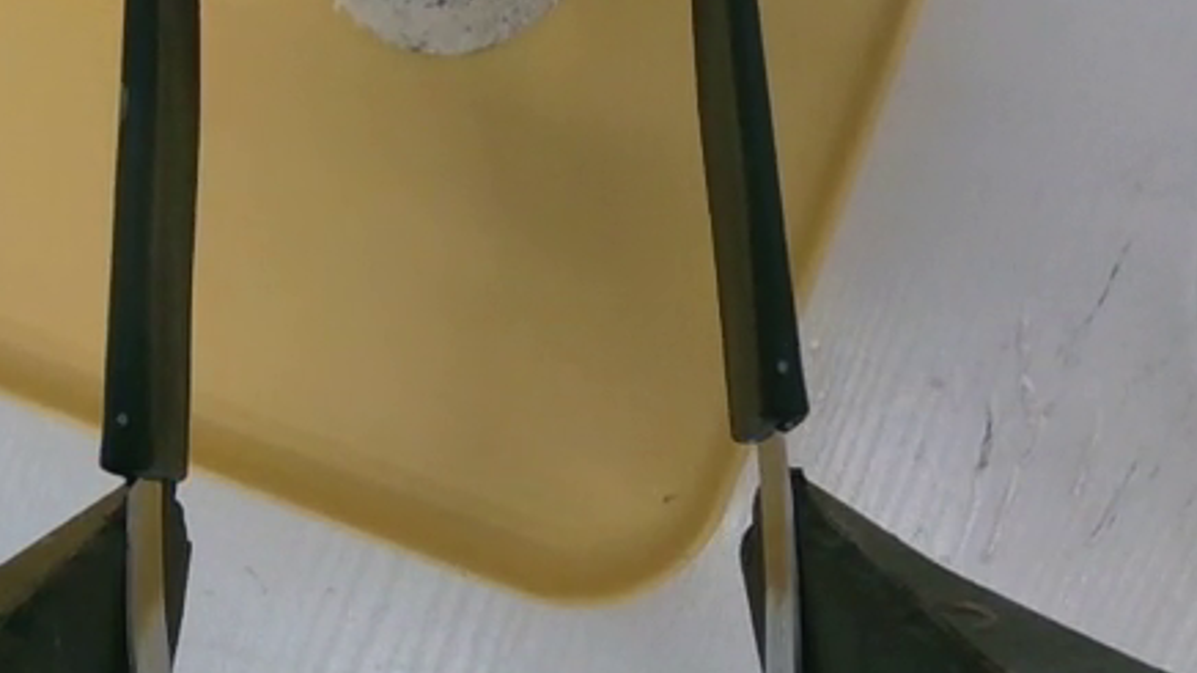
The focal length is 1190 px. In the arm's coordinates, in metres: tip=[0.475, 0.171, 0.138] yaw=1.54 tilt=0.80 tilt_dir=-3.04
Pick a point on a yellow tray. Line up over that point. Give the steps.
Yellow tray: at (457, 339)
Spot straight below the gripper: (550, 389)
Offset right in the picture ≈ -0.021 m
Offset up in the picture ≈ 0.011 m
Picture right, in the arm's axes = (cos(yaw), sin(yaw)) = (cos(1.54), sin(1.54)) = (0.031, 1.000)
Picture up, in the arm's axes = (-sin(yaw), cos(yaw)) = (-1.000, 0.031)
Move = offset right × picture right + offset up × picture up = -0.021 × (0.031, 1.000) + 0.011 × (-1.000, 0.031) = (-0.012, -0.021) m
Target = tip + move = (0.475, 0.171) + (-0.012, -0.021) = (0.463, 0.150) m
Distance to move = √((-0.012)² + (-0.021)²) = 0.024 m
Lined up to begin with (within 0.02 m)? 0.024 ≥ 0.02, so no
